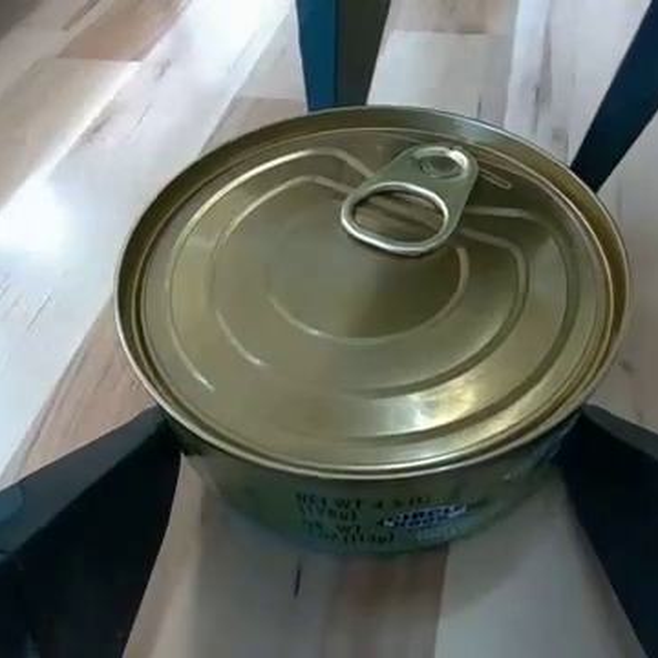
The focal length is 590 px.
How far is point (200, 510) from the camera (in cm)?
11.1
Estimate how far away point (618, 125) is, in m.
0.129
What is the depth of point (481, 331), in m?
0.089
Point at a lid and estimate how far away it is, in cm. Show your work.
Position in the image: (373, 273)
Edge pixels: (119, 292), (624, 292)
Apparent size = 624 - 119 = 505 px
Physical size ≈ 8.0 cm
Distance = focal length * physical size / apparent size = 590 * 8.0 / 505 = 9.3 cm
